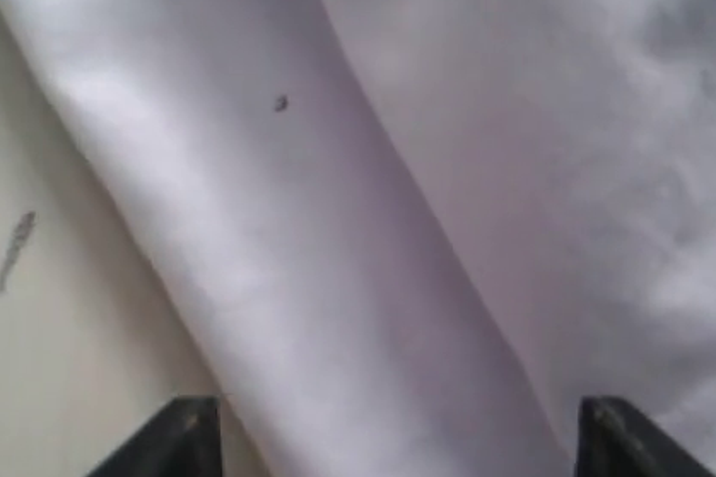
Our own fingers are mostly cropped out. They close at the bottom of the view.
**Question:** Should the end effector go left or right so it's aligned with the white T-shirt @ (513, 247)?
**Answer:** right

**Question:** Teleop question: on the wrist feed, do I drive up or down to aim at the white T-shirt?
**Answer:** up

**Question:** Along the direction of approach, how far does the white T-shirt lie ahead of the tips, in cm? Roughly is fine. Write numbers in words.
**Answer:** three centimetres

